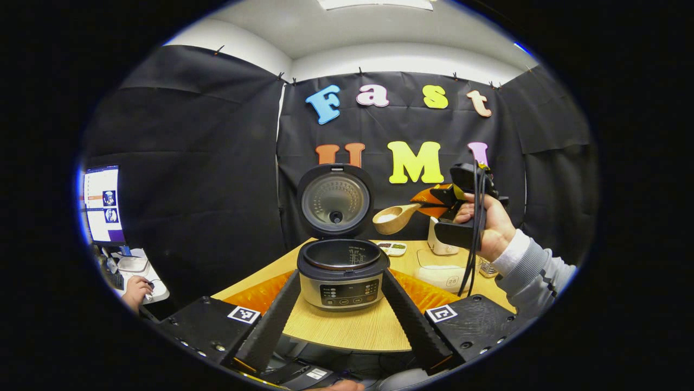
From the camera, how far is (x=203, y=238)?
25.01 inches

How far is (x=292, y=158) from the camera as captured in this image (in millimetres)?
1063

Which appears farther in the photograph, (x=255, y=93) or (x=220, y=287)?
(x=255, y=93)

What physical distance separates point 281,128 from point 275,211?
2.135 ft

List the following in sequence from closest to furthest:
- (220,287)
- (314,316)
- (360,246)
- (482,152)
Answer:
(314,316), (360,246), (220,287), (482,152)

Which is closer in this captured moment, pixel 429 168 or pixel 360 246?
pixel 360 246

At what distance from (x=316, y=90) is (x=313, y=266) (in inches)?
50.02

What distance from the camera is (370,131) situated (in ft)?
3.269

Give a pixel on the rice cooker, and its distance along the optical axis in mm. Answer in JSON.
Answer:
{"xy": [343, 274], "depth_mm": 314}

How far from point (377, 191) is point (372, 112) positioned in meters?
0.582

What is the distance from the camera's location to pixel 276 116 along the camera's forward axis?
3.359 ft

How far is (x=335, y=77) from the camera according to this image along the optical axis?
1003 mm

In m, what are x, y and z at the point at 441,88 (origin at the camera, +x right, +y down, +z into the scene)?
(0.657, -0.856, 0.835)

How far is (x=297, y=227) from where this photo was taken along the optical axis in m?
1.101

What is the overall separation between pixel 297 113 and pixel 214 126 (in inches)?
23.47

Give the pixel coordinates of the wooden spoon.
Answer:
(394, 219)

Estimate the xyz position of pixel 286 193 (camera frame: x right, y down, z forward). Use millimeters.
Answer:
(-398, -29, 1093)

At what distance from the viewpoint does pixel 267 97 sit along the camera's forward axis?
0.925 m

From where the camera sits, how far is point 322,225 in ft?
1.642
